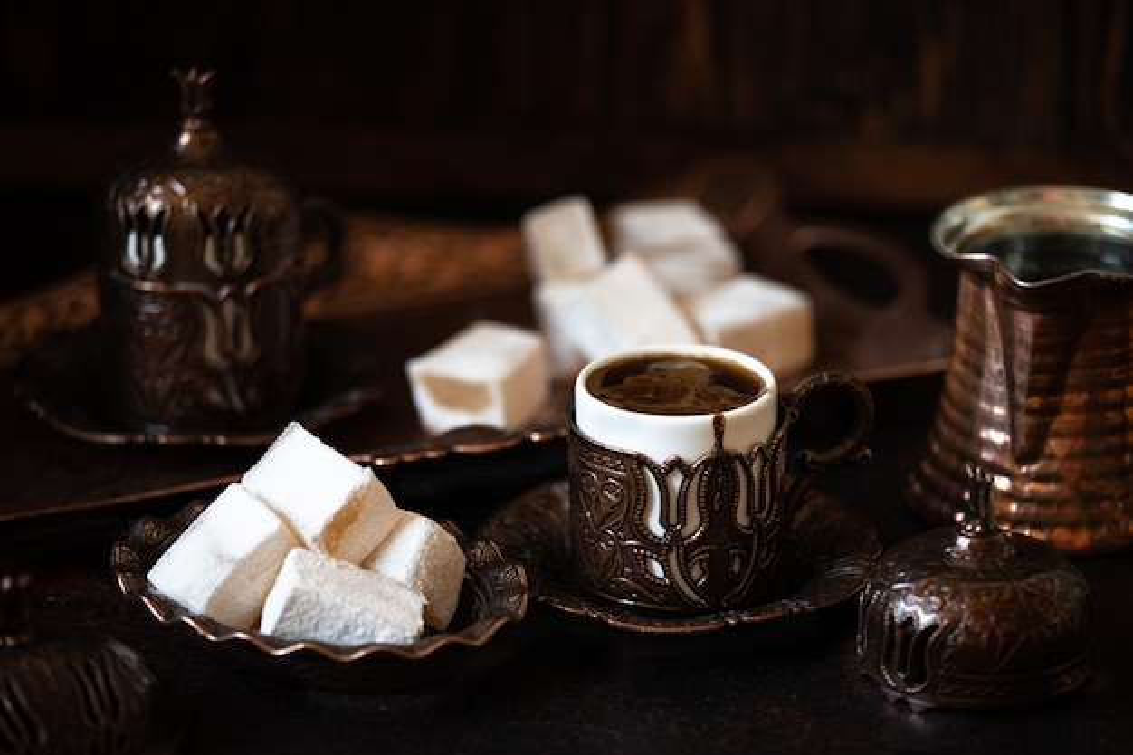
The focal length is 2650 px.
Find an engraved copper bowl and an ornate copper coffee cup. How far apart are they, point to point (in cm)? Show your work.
Engraved copper bowl: pixel (324, 659), depth ≈ 66.2 cm
Ornate copper coffee cup: pixel (699, 504), depth ≈ 69.9 cm
Gap in the image plane ≈ 10.2 cm
Depth gap = 69.9 − 66.2 = 3.7 cm
Distance = √(gap in the image plane² + depth gap²) = √(10.2² + 3.7²) = 10.9 cm
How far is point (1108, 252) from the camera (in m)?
0.774
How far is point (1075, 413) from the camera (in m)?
0.745
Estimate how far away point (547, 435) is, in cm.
78.6
